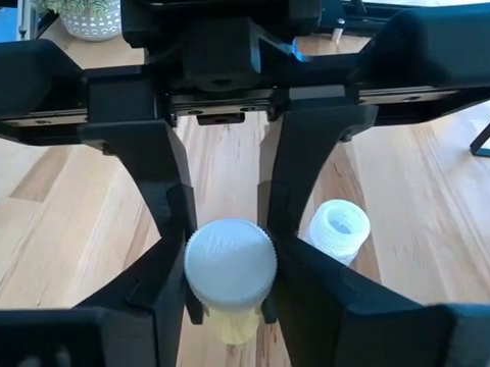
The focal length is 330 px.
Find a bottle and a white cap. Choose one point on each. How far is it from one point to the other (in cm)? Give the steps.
Bottle: at (337, 234), depth ≈ 19.3 cm
White cap: at (230, 258), depth ≈ 8.9 cm
Gap across the image ≈ 7.4 cm
Depth gap = 19.3 - 8.9 = 10.4 cm
Total distance = sqrt(gap across the image^2 + depth gap^2) = sqrt(7.4^2 + 10.4^2) = 12.8 cm
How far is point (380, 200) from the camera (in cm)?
28.5
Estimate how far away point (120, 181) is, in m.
0.293
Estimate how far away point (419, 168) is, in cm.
30.9
